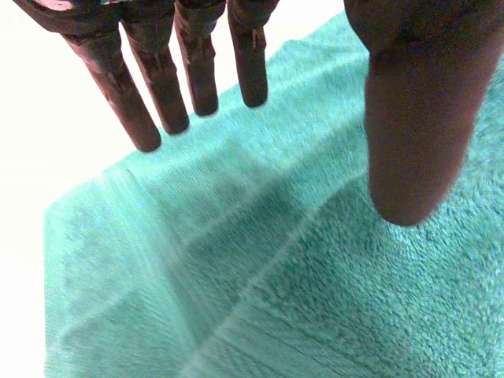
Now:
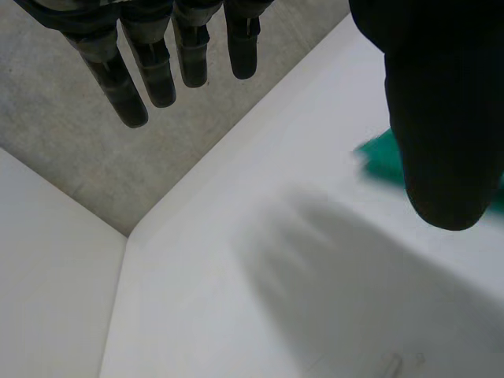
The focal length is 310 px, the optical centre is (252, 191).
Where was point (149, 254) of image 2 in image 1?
out of view
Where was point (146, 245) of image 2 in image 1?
out of view
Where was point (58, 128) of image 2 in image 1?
out of view
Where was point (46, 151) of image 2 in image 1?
out of view
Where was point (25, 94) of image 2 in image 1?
out of view
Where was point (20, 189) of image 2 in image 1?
out of view
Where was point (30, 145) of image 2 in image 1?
out of view
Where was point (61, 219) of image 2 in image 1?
out of view
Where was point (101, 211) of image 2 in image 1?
out of view
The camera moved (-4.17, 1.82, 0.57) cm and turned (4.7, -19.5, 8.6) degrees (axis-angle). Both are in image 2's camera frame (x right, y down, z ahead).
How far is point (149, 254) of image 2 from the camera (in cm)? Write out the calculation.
In image 1: out of view, so can't triangulate
Estimated depth ≈ 48.7 cm
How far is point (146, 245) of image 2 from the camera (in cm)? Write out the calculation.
In image 1: out of view, so can't triangulate
Estimated depth ≈ 52.6 cm
